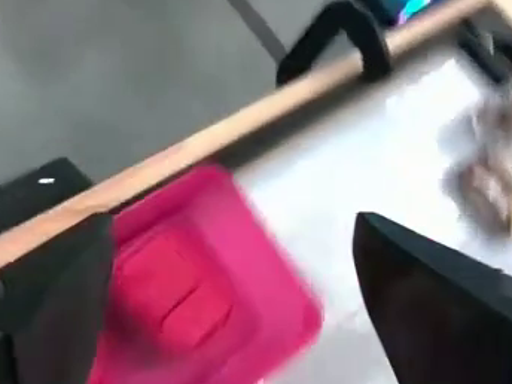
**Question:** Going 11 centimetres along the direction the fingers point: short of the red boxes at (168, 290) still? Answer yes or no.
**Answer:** yes

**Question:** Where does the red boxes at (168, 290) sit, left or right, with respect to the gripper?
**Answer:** Aligning the TCP with the red boxes at (168, 290) requires a shift to the left.

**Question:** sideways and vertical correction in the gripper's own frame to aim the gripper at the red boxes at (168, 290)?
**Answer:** The in-plane displacement from the gripper axis to the red boxes at (168, 290) amounts to 2.9 centimetres to the left and 14.6 centimetres down.

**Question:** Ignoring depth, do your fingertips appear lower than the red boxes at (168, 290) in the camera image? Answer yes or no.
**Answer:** No.

